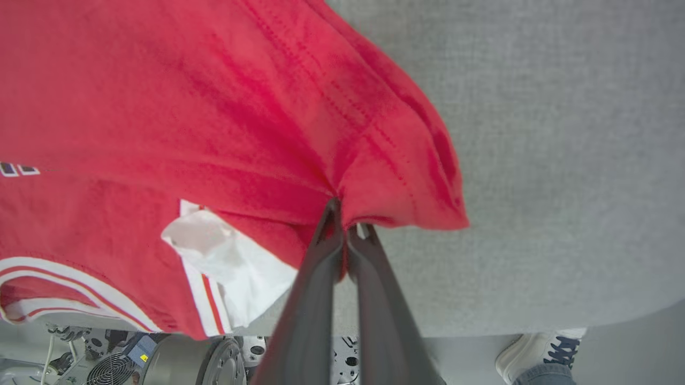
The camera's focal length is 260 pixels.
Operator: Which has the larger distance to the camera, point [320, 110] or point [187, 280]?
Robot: I think point [187, 280].
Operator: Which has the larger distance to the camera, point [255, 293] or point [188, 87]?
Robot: I think point [255, 293].
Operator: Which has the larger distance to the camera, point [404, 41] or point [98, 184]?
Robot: I think point [98, 184].
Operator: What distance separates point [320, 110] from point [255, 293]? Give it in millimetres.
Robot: About 110 mm.
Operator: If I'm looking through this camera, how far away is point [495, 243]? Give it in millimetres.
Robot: It's about 146 mm away.
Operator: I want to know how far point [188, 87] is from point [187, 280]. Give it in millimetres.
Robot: Somewhere around 112 mm.
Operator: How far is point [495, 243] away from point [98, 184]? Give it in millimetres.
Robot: I get 225 mm.
